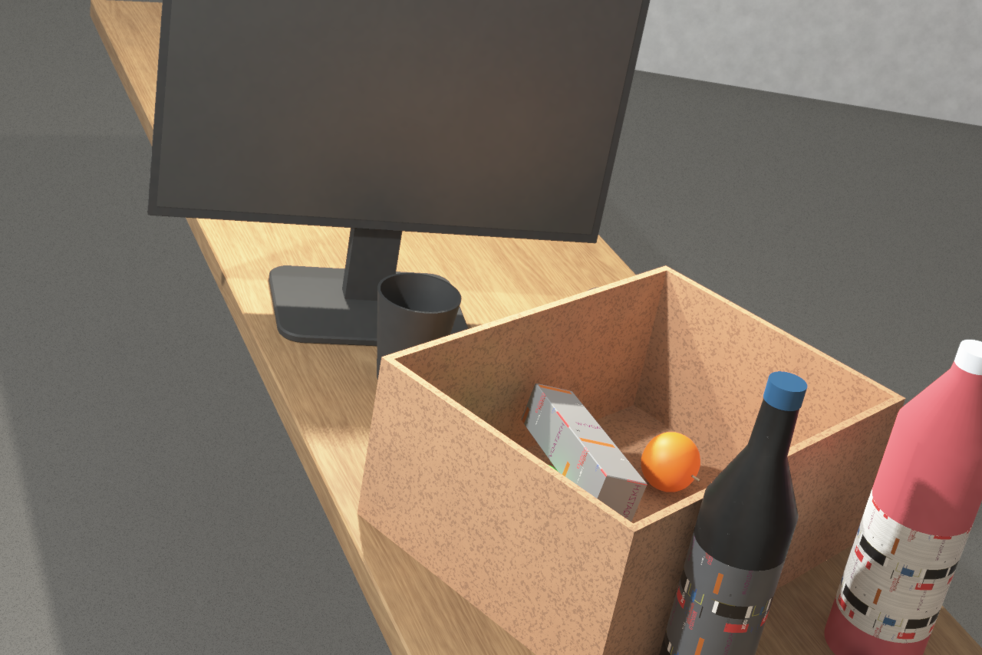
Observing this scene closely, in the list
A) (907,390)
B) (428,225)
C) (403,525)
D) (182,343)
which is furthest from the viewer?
(907,390)

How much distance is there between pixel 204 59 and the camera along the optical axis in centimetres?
162.9

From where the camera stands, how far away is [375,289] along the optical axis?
1817 mm

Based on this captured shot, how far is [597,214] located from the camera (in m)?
1.816

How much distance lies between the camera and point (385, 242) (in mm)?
1789

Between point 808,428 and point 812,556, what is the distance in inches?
5.31

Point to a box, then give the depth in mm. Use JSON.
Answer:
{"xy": [582, 449], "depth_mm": 1414}

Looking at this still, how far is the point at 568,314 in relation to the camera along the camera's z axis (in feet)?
5.099

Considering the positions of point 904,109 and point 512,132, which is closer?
point 512,132

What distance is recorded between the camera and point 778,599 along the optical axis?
1.461 metres

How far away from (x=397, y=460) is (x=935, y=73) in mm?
3991

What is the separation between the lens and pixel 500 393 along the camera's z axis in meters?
1.533

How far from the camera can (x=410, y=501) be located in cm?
140.6

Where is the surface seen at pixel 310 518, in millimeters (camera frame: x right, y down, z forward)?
(-300, 316, 2608)

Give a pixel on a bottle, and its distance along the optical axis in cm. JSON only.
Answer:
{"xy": [740, 537], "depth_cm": 121.9}

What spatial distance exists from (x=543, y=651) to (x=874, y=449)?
39.3 centimetres

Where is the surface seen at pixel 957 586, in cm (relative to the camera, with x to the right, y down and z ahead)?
(81.7, 45.3, 275.1)

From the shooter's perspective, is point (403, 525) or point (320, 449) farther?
point (320, 449)

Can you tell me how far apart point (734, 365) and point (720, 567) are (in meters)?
0.411
